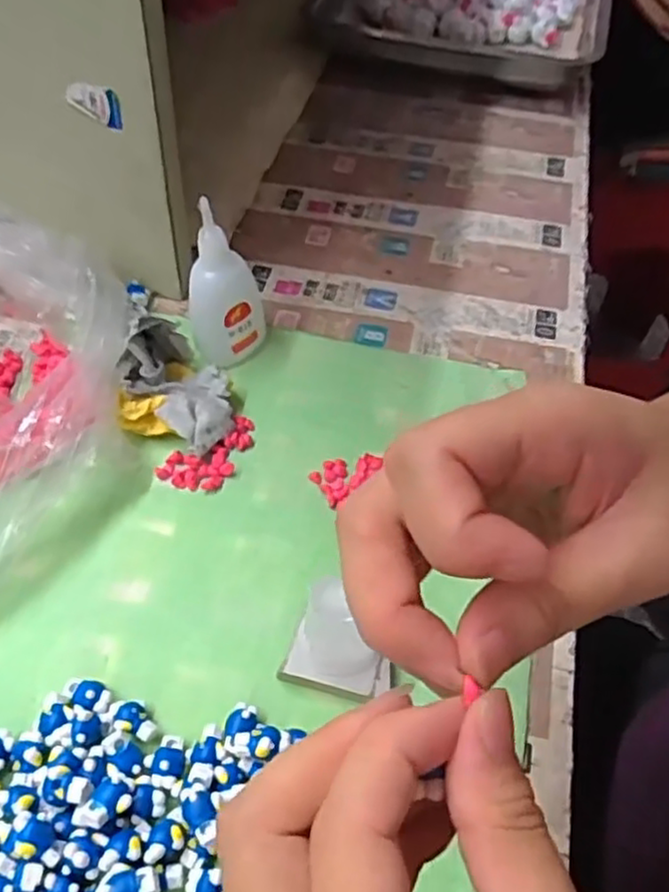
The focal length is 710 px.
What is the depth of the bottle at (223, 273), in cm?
39.6
